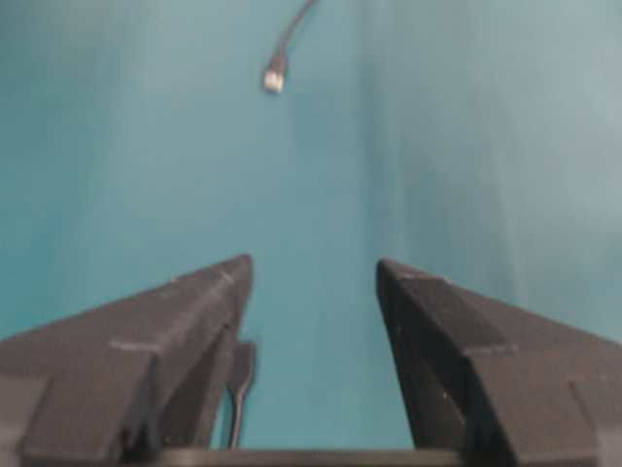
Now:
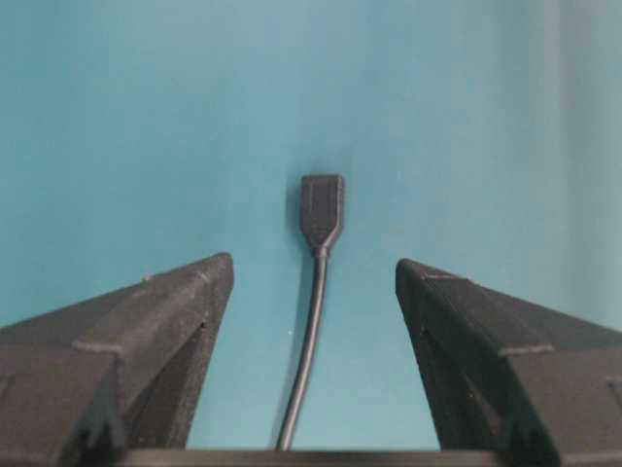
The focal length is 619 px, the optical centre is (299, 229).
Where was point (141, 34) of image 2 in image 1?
[112, 226]
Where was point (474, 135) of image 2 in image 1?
[348, 299]
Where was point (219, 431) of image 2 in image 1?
out of view
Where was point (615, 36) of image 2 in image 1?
[442, 235]
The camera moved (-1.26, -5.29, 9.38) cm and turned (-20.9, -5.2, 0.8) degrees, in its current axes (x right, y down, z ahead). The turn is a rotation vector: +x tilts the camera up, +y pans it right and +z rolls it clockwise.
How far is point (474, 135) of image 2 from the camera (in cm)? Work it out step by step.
Same point in image 1: (348, 299)
Lens distortion: small
Corrected for the turn = (348, 299) rotated by (20.9, 5.2, -0.8) degrees = (407, 68)
Parallax in x = 407 - 474 = -67 px
Pixels from centre = 407 - 299 = 108 px
Depth = (focal length × move right - pixels from centre × move ahead) / parallax = (619 × (-1.26) - 108 × 9.38) / (-67) = (-779.94 - 1013.04) / (-67) = -1792.98 / (-67) = 26.8 cm
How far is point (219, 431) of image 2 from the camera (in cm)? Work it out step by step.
Same point in image 1: out of view, so can't triangulate
Depth by eye ≈ 25.4 cm
